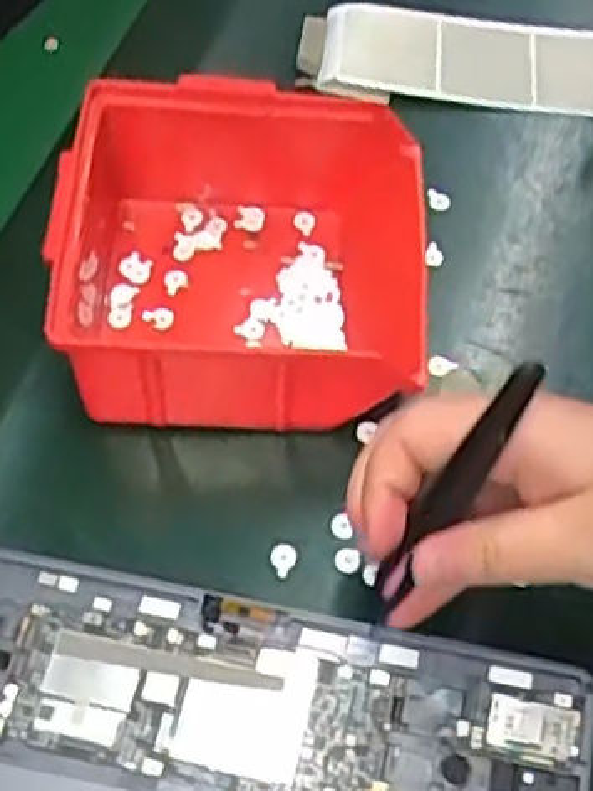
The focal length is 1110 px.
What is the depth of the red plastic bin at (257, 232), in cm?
42.7
